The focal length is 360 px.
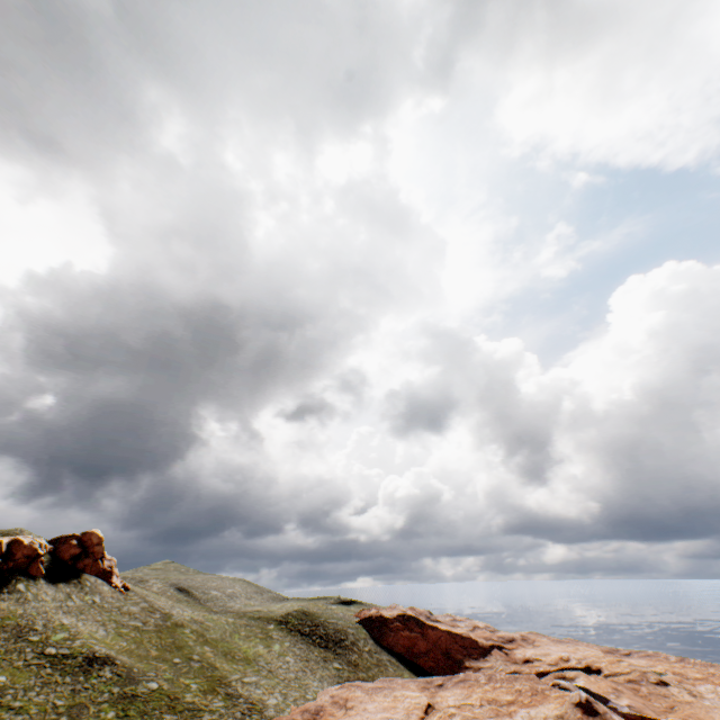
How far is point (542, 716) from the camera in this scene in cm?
4375

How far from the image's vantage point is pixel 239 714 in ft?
133

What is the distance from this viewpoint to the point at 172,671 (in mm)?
45094

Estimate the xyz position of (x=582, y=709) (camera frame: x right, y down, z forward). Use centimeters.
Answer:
(2606, 4097, 4222)

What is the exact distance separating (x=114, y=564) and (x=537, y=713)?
231 ft

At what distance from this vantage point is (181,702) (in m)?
40.1

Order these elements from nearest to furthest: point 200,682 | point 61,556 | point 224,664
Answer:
point 200,682, point 224,664, point 61,556

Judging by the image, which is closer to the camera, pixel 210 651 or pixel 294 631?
pixel 210 651

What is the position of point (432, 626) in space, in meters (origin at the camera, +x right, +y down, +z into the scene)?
(13.88, 50.90, 68.88)

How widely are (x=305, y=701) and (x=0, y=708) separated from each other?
102 feet

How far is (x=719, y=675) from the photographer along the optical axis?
213 ft

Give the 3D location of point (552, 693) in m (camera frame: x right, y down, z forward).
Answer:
(25.96, 44.88, 48.44)

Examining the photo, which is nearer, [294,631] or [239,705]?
[239,705]

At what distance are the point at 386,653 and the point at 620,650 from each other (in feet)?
173

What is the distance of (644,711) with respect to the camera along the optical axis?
152ft

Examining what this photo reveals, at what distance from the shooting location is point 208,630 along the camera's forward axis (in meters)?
58.5

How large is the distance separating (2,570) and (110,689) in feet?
85.6

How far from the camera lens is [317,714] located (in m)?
42.8

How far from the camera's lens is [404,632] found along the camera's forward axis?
68.7 m

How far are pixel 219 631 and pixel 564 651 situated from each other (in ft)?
214

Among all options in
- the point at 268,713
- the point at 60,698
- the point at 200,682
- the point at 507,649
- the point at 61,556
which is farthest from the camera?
the point at 507,649

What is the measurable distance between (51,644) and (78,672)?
6225 mm

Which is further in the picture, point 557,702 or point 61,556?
point 61,556
